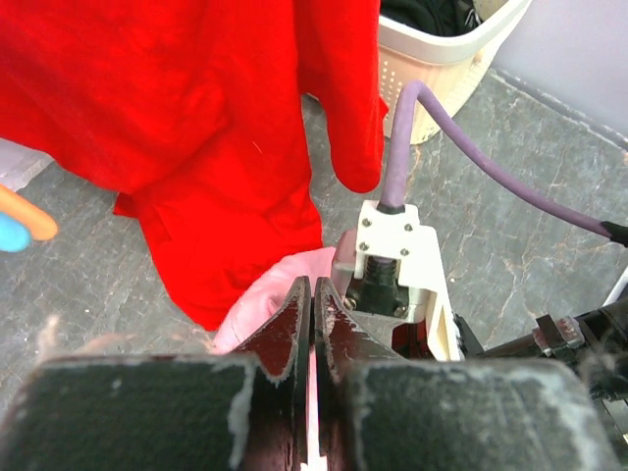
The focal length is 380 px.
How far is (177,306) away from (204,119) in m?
0.253

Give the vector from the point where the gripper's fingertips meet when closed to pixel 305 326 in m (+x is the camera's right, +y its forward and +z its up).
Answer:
(-0.001, -0.049, -0.005)

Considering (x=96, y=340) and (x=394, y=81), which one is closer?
(x=394, y=81)

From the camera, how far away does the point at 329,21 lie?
242mm

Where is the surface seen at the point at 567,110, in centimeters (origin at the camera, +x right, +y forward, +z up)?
(36.7, 56.2, 18.5)

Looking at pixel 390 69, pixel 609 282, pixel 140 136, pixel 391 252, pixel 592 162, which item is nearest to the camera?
pixel 391 252

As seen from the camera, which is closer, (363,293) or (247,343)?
(247,343)

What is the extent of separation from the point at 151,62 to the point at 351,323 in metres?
0.254

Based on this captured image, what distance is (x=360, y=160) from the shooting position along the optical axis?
356 mm

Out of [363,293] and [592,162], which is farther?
[592,162]

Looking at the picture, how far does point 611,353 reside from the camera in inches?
5.62

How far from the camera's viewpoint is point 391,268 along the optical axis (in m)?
0.136

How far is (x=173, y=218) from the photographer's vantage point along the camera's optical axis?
0.478 meters

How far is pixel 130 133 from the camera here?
331 millimetres

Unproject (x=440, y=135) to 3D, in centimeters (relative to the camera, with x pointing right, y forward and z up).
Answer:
(17.2, 54.8, 14.2)

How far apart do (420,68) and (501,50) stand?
0.935ft

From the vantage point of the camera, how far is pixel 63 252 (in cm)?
51.1

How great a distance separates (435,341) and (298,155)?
25.9cm

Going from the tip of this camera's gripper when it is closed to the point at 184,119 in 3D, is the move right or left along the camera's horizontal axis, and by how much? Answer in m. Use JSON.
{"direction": "left", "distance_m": 0.111}

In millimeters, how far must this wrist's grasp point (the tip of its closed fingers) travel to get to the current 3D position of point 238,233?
362

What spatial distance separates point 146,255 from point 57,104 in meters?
0.227

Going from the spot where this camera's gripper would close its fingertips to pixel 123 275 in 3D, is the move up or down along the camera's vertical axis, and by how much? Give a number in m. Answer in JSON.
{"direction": "down", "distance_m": 0.033}

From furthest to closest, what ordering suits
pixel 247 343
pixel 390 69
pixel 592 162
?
pixel 592 162
pixel 390 69
pixel 247 343

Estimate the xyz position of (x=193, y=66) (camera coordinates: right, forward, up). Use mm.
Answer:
(-92, 278, 123)

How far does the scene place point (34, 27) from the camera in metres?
0.243

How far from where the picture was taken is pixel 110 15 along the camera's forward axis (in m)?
0.233

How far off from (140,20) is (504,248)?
0.452 meters
